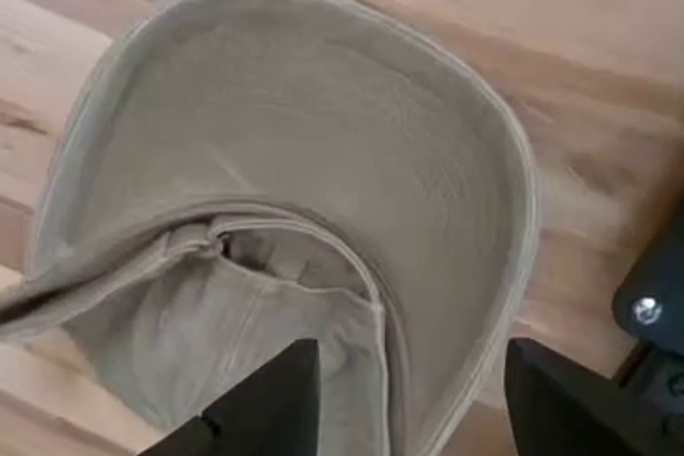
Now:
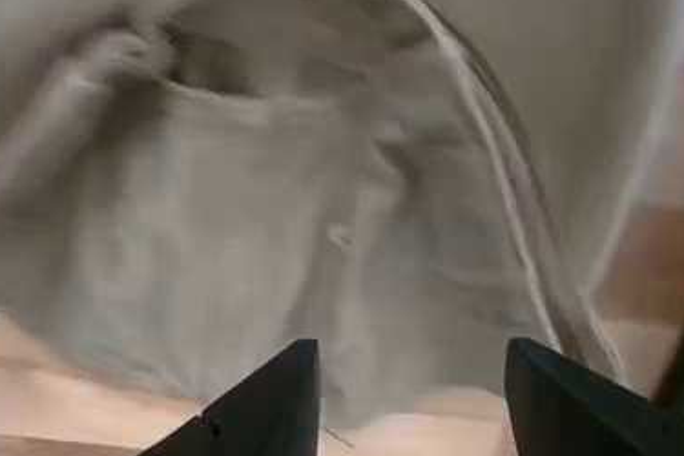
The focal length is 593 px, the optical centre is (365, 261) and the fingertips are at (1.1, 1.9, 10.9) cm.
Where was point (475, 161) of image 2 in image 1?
[375, 372]
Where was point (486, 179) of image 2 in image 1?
[377, 385]
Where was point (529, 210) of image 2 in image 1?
[395, 410]
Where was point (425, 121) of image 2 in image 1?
[358, 338]
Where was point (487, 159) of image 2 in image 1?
[381, 375]
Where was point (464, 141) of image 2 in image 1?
[373, 359]
